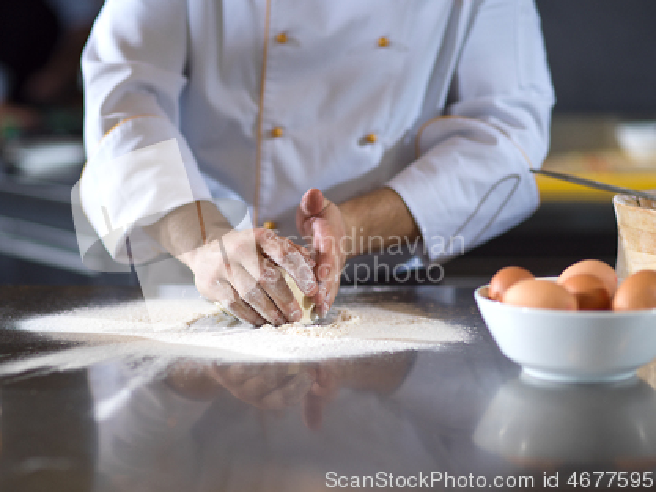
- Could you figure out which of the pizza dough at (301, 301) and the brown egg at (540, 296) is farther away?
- The pizza dough.
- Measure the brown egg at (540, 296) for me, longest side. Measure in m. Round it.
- ~0.05 m.
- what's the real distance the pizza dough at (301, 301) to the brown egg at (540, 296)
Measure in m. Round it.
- ~0.27 m.
